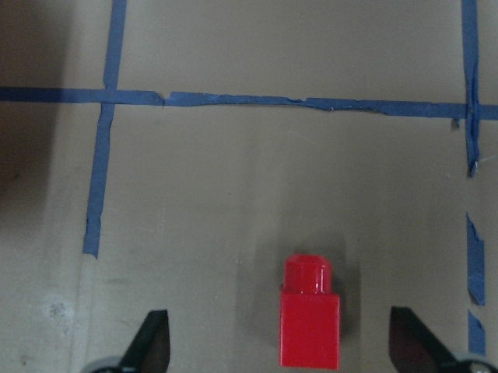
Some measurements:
Prompt: Robot, how far forward along the tool axis is the red block from your fingertips?
Response: 2.9 cm.

Prompt: Check: the red block lies to the left of the end effector? True or false?
Response: False.

